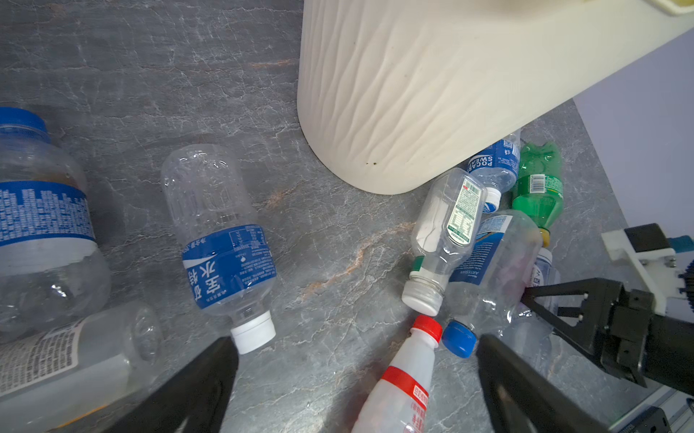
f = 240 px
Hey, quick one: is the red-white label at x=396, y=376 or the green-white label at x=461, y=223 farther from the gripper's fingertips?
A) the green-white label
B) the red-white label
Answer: A)
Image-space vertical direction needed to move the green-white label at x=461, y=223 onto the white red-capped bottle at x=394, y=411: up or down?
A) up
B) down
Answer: B)
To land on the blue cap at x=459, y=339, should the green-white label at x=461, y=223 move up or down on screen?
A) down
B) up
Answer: A)
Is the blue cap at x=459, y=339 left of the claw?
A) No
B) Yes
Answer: A)
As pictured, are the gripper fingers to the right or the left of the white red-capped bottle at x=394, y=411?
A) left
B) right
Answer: A)
